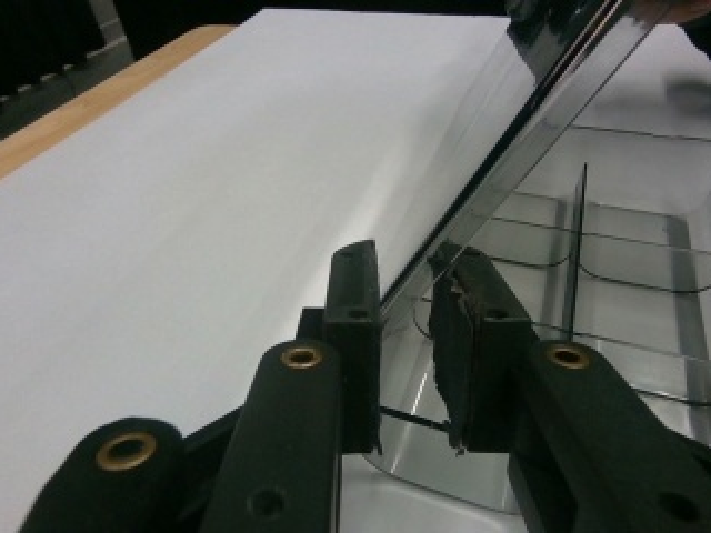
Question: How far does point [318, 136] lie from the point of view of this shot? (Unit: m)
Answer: 0.346

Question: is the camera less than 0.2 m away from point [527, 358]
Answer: Yes

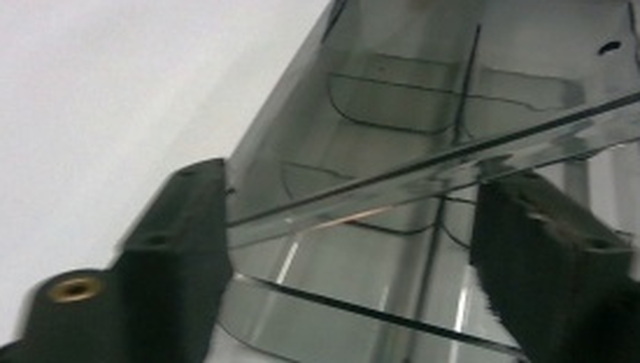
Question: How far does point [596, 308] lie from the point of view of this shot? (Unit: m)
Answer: 0.074

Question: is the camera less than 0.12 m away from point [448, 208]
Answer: No

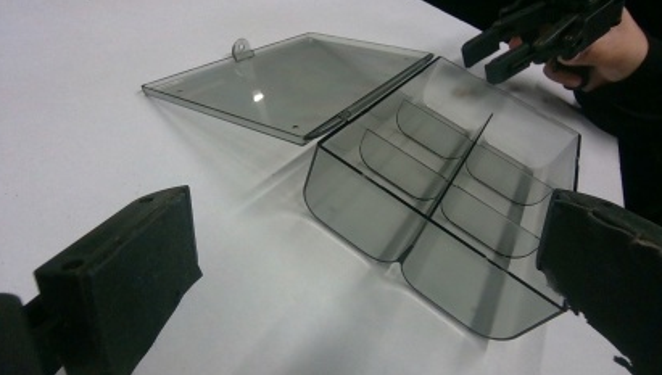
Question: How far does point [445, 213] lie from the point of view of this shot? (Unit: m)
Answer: 0.219

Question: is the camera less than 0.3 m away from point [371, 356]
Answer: Yes

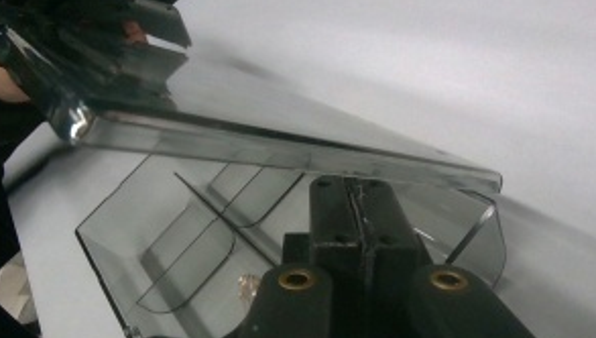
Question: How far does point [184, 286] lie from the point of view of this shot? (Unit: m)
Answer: 0.228

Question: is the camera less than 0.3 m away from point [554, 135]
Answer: Yes

